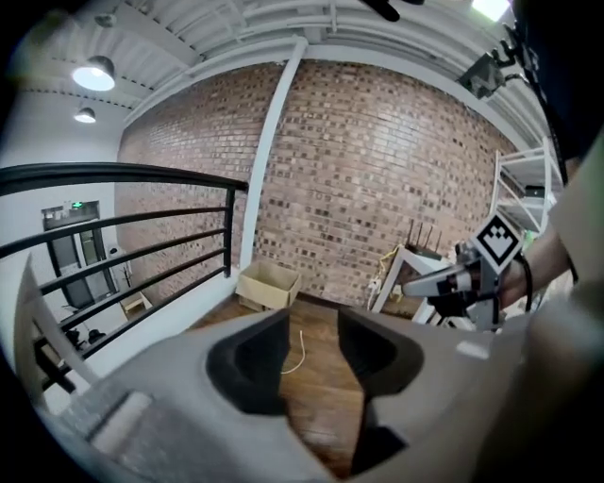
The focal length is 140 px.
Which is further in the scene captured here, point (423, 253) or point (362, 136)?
point (362, 136)

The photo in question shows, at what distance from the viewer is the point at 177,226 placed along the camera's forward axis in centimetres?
152.4

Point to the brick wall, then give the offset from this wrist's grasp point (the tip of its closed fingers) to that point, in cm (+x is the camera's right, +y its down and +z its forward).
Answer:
[377, 161], offset (55.5, -66.4, 84.7)

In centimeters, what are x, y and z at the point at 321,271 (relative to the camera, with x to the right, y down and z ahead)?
(13.9, 27.7, 123.1)

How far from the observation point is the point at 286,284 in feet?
4.169

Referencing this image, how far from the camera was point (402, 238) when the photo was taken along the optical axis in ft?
3.394

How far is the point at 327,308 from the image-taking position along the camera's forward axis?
1255mm

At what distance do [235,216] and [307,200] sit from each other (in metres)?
0.742

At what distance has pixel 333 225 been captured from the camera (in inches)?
44.59

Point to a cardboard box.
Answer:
(269, 283)

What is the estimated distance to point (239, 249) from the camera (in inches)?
54.94

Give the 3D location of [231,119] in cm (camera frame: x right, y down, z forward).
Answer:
(-76.4, -125.0, 110.7)

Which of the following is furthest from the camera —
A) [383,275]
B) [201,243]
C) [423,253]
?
[201,243]

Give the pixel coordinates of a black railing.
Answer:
[122, 222]

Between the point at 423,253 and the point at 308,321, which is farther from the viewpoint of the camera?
the point at 308,321

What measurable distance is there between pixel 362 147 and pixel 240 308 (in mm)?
1619

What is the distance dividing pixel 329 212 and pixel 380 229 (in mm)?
434

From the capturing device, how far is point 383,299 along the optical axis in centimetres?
113.0

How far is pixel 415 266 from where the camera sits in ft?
2.561

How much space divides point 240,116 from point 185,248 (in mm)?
1716
